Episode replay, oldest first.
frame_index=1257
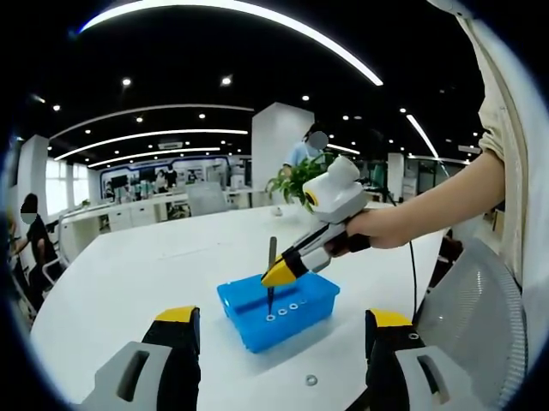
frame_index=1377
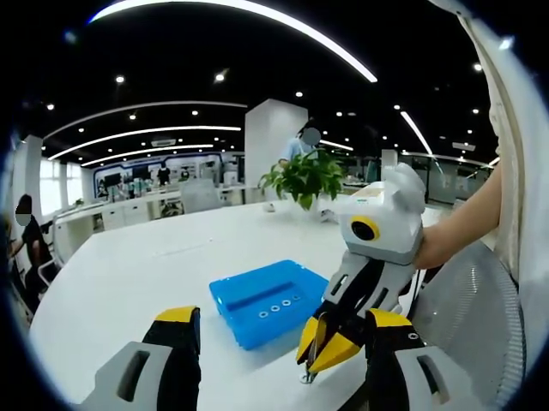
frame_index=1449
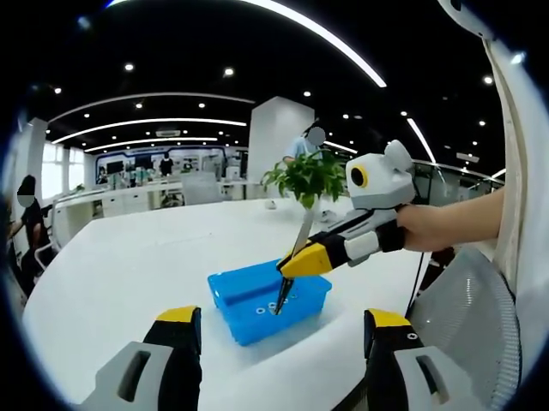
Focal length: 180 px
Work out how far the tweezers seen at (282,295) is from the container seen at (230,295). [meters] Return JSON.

{"estimate_m": 0.151}

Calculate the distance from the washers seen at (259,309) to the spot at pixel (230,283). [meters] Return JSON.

{"estimate_m": 0.066}

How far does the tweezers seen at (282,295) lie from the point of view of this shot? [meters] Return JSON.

{"estimate_m": 0.179}

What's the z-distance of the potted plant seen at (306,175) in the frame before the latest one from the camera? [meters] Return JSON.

{"estimate_m": 0.731}

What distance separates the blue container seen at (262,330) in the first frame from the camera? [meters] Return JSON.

{"estimate_m": 0.191}

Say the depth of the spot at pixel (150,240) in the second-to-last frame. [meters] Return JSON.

{"estimate_m": 0.579}

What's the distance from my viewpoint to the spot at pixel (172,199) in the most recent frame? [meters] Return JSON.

{"estimate_m": 3.969}

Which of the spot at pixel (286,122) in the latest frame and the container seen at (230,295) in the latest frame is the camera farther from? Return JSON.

{"estimate": "spot at pixel (286,122) in the latest frame"}

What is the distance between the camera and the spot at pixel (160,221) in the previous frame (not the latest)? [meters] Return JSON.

{"estimate_m": 0.866}

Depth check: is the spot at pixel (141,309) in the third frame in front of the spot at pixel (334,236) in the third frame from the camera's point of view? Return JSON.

{"estimate": false}

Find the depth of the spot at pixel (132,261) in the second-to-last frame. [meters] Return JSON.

{"estimate_m": 0.402}

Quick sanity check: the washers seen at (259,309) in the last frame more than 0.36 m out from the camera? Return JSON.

{"estimate": false}

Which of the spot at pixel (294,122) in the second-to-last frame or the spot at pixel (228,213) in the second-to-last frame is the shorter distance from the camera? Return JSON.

{"estimate": "spot at pixel (228,213) in the second-to-last frame"}

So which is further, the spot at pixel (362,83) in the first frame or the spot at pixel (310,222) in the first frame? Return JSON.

{"estimate": "spot at pixel (362,83) in the first frame"}

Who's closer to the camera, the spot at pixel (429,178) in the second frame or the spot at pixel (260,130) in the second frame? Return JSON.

{"estimate": "spot at pixel (260,130) in the second frame"}

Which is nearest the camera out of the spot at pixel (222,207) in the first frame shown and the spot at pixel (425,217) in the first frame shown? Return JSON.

{"estimate": "spot at pixel (425,217) in the first frame shown"}

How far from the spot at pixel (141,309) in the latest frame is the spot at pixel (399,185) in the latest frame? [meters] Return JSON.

{"estimate_m": 0.420}

